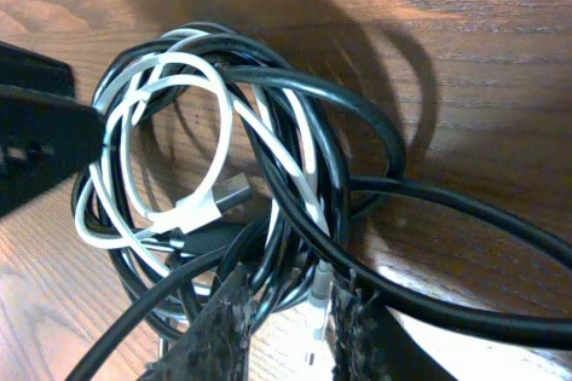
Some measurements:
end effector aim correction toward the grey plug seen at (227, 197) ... left: 1.9 cm, up: 0.4 cm
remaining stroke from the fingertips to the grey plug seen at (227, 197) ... 4.5 cm
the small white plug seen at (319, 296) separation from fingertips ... 1.0 cm
